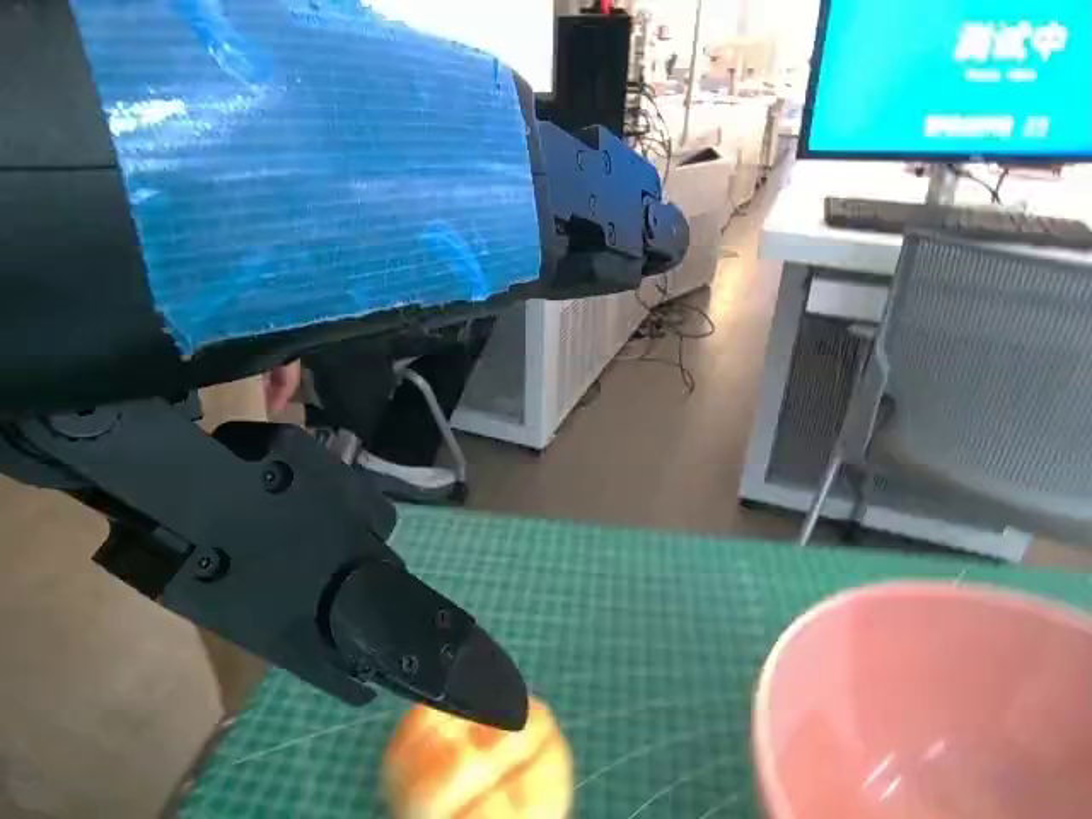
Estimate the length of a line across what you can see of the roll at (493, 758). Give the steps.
Real span ≈ 7.5 cm
Opposite edges: (384, 758), (570, 758)
Span in pixels = 570 - 384 = 186 px
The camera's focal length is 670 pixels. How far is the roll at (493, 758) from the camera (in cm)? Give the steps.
Distance = focal length · real span / span in pixels = 670 · 7.5 / 186 = 27.0 cm
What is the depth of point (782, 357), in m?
1.509
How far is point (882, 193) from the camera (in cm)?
132.3
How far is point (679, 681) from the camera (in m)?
0.346
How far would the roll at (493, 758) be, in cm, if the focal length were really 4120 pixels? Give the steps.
Distance = focal length · real span / span in pixels = 4120 · 7.5 / 186 = 166.1 cm
